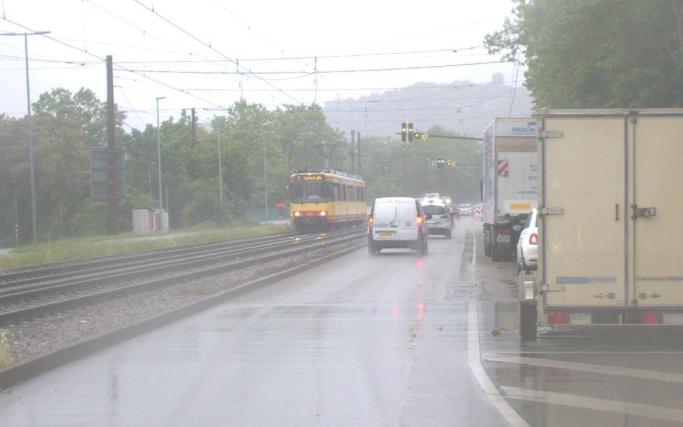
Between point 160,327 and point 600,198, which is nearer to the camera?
point 600,198

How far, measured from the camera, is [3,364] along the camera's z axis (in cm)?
1651

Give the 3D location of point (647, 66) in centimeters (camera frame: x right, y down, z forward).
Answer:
(1006, -482, 6269)

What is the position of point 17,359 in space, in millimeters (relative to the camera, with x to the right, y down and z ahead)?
(-2848, 1273, 16846)

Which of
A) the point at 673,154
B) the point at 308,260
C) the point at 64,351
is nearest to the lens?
the point at 64,351

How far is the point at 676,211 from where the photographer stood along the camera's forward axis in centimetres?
2036

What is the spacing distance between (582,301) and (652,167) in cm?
161

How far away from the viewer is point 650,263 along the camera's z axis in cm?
2042

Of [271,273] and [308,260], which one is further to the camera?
[308,260]

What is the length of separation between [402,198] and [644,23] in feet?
34.8

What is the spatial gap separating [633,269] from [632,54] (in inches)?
1709

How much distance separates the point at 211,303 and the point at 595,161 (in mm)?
8861

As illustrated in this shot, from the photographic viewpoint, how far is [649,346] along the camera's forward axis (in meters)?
20.1

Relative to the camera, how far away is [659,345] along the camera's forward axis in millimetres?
19833

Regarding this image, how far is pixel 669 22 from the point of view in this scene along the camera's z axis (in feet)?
203

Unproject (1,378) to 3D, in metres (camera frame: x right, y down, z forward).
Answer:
(-2.81, 1.36, 15.88)

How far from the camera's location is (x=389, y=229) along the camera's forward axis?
58.7 metres

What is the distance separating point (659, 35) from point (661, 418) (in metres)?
47.6

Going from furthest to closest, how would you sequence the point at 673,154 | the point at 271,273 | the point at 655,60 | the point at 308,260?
the point at 655,60
the point at 308,260
the point at 271,273
the point at 673,154

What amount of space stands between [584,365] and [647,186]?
2024mm

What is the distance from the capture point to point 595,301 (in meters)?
20.5

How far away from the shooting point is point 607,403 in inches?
804

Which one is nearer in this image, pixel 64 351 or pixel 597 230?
pixel 64 351
